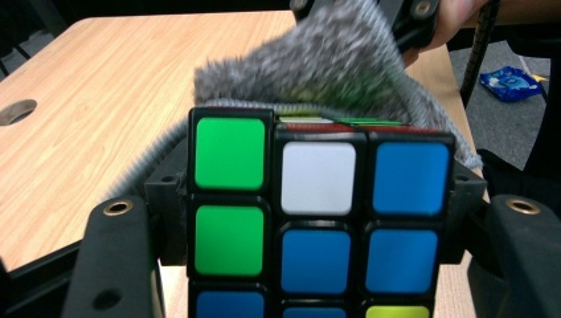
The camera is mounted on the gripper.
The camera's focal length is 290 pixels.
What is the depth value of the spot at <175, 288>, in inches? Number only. 7.9
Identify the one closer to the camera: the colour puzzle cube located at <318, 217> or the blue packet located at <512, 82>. colour puzzle cube
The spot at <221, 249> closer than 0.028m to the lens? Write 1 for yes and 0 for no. 0
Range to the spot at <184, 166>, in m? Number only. 0.080
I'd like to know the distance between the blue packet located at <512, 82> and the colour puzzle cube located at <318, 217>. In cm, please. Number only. 142.8
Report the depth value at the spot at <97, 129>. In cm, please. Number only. 32.1
